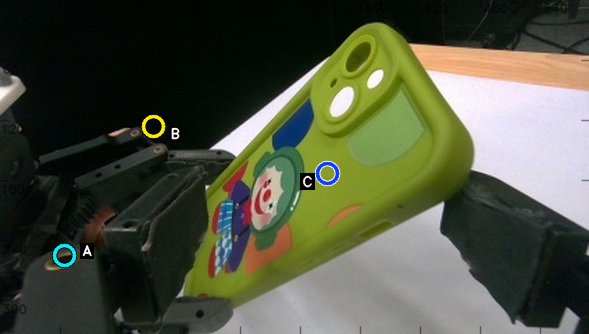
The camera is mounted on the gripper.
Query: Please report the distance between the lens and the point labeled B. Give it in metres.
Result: About 0.983 meters
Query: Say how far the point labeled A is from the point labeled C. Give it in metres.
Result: About 0.076 meters
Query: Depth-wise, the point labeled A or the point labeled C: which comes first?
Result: The point labeled A
